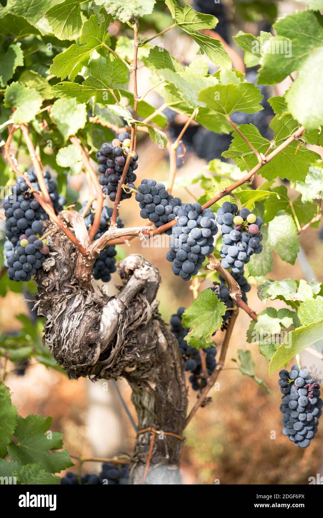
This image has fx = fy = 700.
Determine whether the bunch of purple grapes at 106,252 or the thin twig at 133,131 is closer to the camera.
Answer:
the thin twig
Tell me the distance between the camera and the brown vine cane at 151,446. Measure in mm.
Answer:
about 1185 mm
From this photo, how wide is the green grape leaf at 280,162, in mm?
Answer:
about 120 mm
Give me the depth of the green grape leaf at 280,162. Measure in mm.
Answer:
about 1031 mm
